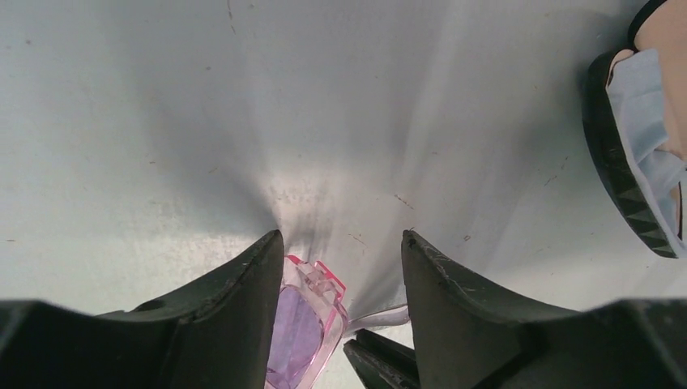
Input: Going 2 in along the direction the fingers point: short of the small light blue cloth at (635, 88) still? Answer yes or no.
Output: yes
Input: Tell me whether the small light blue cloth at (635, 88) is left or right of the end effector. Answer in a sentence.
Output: To line up with the small light blue cloth at (635, 88), the gripper must shift right.
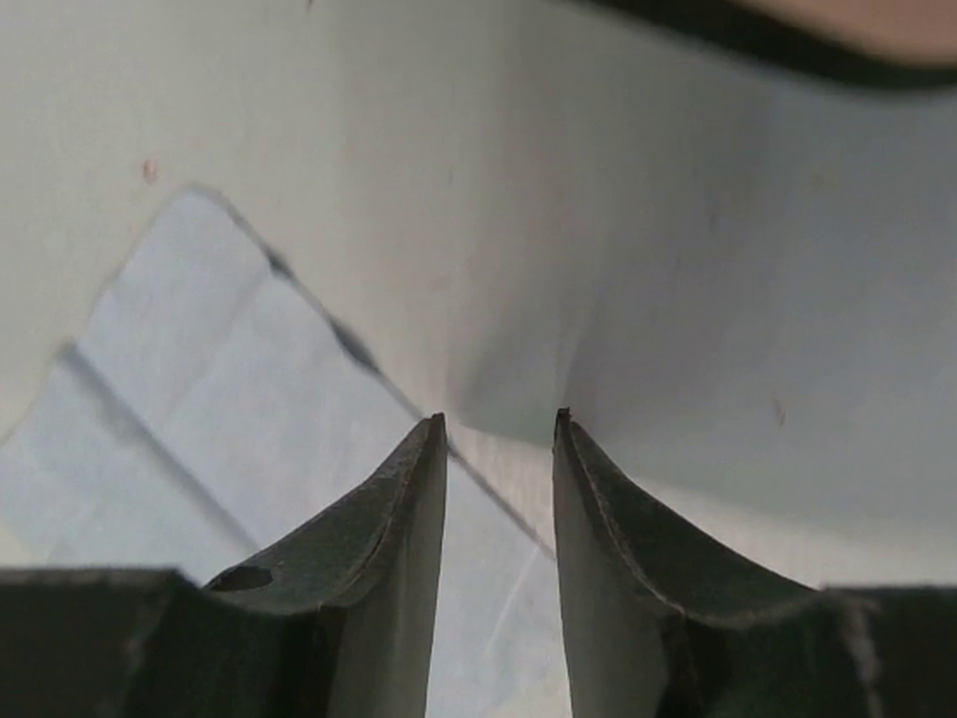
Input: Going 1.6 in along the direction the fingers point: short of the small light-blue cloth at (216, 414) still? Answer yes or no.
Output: no
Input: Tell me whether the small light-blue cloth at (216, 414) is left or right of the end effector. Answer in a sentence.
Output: To line up with the small light-blue cloth at (216, 414), the gripper must shift left.
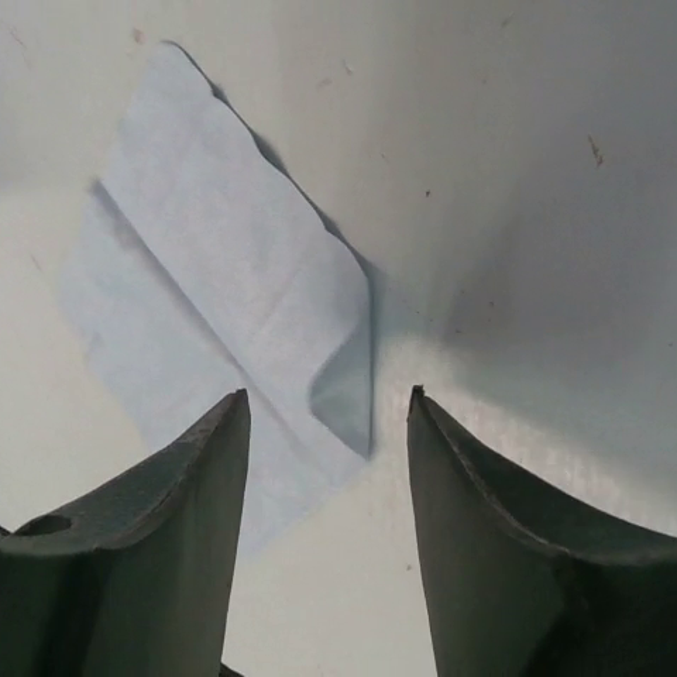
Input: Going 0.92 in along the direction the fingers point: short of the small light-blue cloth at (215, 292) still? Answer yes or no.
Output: yes
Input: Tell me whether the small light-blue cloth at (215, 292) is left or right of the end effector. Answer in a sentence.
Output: To line up with the small light-blue cloth at (215, 292), the gripper must shift left.
